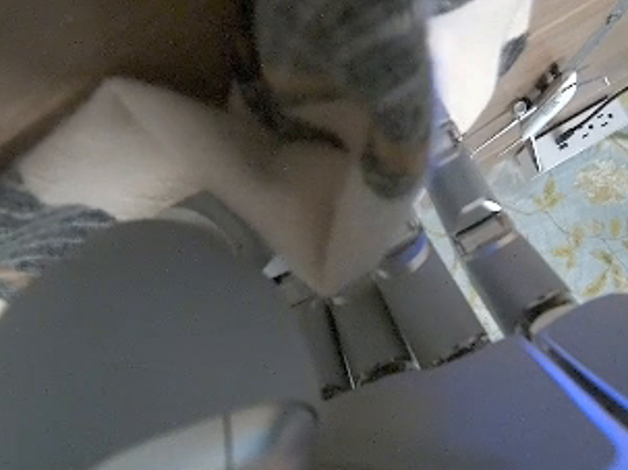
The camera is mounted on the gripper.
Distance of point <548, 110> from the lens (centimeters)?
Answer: approx. 35 cm
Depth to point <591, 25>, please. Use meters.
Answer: approx. 0.28 m
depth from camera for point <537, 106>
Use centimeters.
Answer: approx. 36 cm
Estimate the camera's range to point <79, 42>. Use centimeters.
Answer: approx. 10 cm
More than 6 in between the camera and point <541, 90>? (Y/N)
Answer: Y
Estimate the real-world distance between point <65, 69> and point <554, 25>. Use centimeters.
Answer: approx. 24 cm
